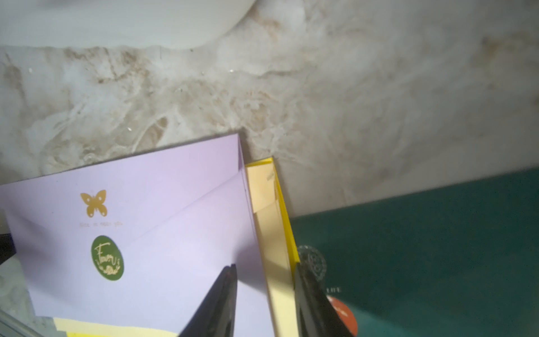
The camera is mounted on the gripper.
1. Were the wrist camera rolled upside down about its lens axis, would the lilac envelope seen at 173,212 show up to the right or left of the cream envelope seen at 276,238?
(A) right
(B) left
A
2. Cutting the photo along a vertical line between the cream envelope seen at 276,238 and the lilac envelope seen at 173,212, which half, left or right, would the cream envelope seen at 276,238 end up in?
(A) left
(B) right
B
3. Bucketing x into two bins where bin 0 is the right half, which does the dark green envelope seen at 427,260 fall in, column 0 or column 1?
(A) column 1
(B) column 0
B
